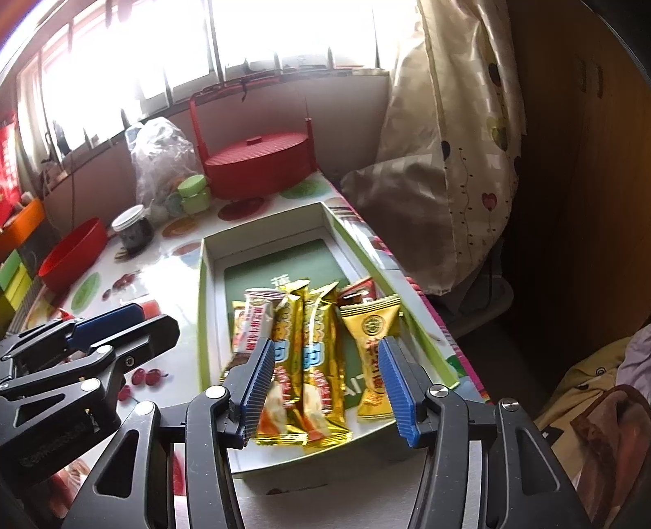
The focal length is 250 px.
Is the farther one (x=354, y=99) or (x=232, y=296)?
(x=354, y=99)

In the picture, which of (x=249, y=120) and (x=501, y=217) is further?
(x=249, y=120)

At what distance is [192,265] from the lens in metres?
0.293

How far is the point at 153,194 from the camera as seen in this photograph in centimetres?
39.1

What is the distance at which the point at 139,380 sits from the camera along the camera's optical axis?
0.169m

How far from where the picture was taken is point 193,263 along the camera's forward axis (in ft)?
0.969

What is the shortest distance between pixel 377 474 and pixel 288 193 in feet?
1.319

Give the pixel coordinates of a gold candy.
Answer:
(375, 339)

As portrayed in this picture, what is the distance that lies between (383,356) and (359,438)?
4.9cm

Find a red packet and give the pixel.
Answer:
[358, 292]

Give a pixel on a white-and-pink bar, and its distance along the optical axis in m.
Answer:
[254,322], 0.164 m

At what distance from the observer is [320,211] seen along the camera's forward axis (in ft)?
0.978

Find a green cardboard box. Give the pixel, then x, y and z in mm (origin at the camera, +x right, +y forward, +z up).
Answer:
[205,285], at (-115, 221, -20)

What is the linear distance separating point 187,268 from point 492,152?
23.38 inches

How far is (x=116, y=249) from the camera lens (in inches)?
14.61

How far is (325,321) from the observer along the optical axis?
0.576ft

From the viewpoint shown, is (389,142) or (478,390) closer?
(478,390)

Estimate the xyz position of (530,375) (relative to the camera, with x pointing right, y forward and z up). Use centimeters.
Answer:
(70.6, 58.5, -36.9)

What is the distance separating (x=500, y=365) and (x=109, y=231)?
4.022 ft

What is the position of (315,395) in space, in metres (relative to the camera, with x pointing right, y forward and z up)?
(-0.006, 0.134, -0.077)

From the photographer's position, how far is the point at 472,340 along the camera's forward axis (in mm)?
749
